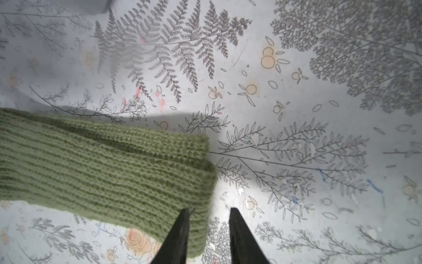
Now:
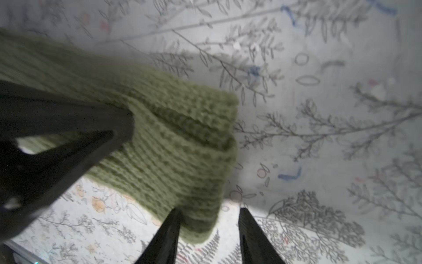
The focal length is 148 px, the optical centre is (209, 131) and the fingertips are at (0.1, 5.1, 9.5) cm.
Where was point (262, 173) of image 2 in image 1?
out of view
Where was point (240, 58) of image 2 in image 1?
[285, 189]
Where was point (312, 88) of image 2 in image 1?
[332, 221]
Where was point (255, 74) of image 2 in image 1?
[295, 202]
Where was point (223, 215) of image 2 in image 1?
out of view
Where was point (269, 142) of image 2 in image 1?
[299, 249]
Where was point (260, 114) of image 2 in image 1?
[295, 229]
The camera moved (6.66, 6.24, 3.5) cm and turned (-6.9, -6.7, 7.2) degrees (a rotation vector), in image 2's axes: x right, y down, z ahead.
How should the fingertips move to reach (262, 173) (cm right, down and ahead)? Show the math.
Same point in image 1: out of view, so can't triangulate
Depth ≈ 9.8 cm
Right of the camera ≈ 3.6 cm
Down from the camera ≈ 2.6 cm
Offset = (right, down, depth) - fingertips = (3.6, 2.6, 9.8) - (0.1, 5.1, 9.5) = (3.5, -2.5, 0.3) cm
Between the fingers? no
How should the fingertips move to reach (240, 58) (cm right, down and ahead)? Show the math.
Same point in image 1: (285, 189)
Lens distortion: small, but non-square pixels can throw off triangulation
Depth ≈ 8.8 cm
Right of the camera ≈ 1.9 cm
Down from the camera ≈ -4.1 cm
Offset = (right, down, depth) - fingertips = (1.9, -4.1, 8.8) - (0.1, 5.1, 9.5) = (1.8, -9.2, -0.7) cm
Between the fingers? no
